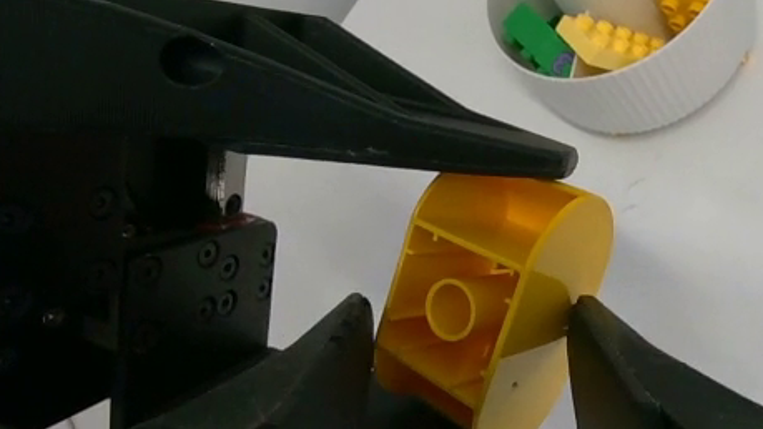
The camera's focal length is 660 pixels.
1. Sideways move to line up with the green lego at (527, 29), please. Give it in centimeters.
4 centimeters to the right
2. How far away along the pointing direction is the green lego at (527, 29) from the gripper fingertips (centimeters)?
25 centimeters
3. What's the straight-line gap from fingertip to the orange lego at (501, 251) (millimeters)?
22 millimeters
